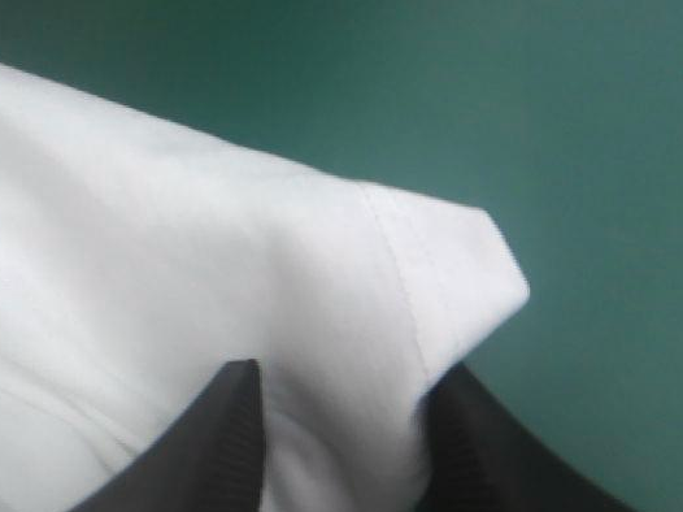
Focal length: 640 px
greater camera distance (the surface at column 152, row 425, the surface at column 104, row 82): surface at column 104, row 82
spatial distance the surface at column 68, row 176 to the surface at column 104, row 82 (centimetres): 2.8
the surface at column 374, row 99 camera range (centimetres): 14.3
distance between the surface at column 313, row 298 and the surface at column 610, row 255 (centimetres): 6.5
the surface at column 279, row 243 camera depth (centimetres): 12.0
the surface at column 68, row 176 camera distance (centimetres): 12.7
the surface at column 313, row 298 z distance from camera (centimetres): 11.7
